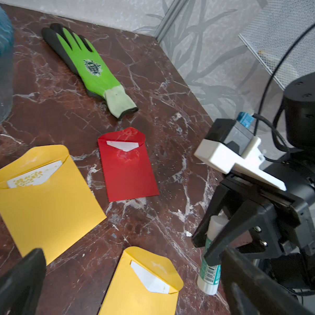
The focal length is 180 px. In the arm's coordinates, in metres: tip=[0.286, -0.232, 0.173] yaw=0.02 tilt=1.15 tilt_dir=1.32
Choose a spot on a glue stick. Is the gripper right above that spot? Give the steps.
Glue stick: pixel (210, 272)
Where the gripper would land: (63, 274)
Gap right in the picture: about 0.146 m
Gap up in the picture: about 0.000 m
Picture right, in the arm's axes = (cos(yaw), sin(yaw)) = (cos(0.02), sin(0.02)) = (1.000, 0.020)
Picture up, in the arm's axes = (-sin(yaw), cos(yaw)) = (-0.020, 1.000)
Move = gap right * picture right + gap up * picture up = 0.146 * (1.000, 0.020) + 0.000 * (-0.020, 1.000) = (0.146, 0.003) m
Goal = tip + move = (0.286, -0.232) + (0.146, 0.003) = (0.432, -0.229) m
Length of the move = sqrt(0.146^2 + 0.003^2) = 0.146 m
Lined up (within 0.02 m)? 0.146 >= 0.02, so no
